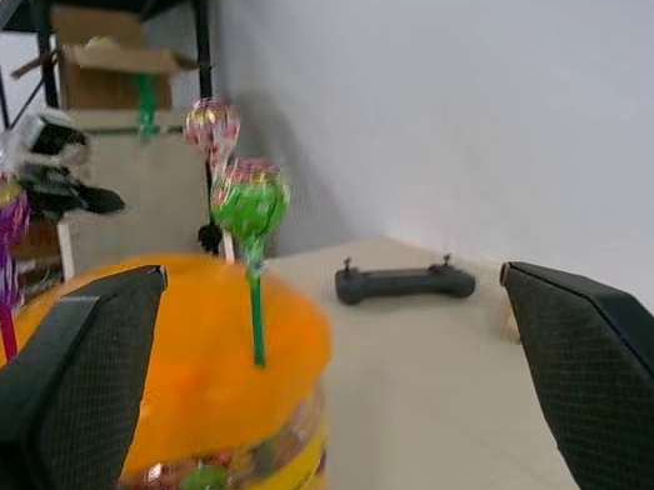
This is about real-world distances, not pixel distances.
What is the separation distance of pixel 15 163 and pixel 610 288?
505 mm

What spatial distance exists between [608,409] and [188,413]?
0.441 feet

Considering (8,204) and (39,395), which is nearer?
(39,395)

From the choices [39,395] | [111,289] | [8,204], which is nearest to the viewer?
[39,395]

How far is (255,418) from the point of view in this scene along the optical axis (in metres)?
0.176

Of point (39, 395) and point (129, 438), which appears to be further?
point (129, 438)

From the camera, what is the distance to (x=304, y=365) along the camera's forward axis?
0.651 feet

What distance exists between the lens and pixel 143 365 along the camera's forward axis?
3.55 inches

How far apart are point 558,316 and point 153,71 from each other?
1.185m

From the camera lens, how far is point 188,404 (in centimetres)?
16.7

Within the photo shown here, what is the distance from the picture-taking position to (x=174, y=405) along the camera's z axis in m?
0.166

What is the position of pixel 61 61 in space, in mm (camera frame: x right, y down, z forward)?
(-612, -425, 1115)

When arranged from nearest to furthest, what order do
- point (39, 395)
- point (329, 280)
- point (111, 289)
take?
point (39, 395)
point (111, 289)
point (329, 280)

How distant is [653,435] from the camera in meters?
0.062

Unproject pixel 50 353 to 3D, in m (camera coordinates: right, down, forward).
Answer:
(-0.036, 0.014, 0.064)

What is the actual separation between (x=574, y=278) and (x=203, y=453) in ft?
0.449

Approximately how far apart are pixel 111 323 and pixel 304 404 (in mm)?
140

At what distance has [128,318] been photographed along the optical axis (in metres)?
0.082

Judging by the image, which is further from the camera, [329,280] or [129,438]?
[329,280]

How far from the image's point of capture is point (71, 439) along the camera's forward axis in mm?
61

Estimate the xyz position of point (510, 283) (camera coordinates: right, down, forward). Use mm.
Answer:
(39, 8, 105)

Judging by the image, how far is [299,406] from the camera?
7.79 inches
